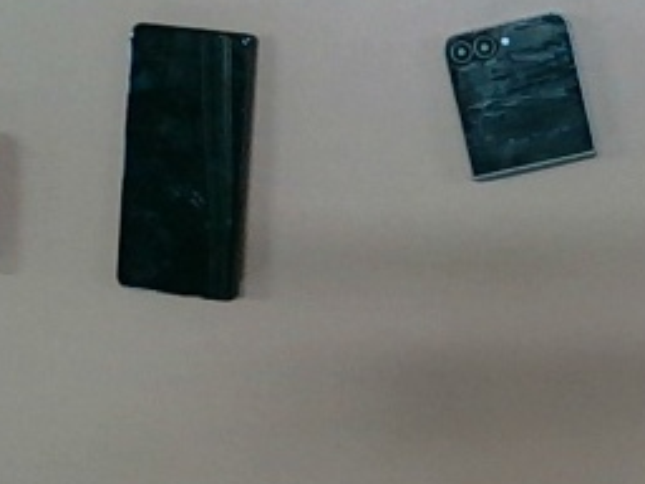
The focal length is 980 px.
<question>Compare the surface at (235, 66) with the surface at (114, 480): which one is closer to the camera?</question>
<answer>The surface at (235, 66)</answer>
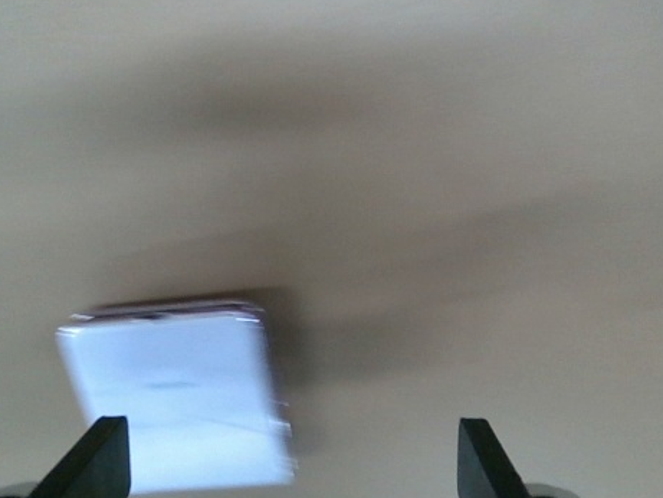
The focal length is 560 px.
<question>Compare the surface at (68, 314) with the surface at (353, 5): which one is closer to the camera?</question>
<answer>The surface at (353, 5)</answer>
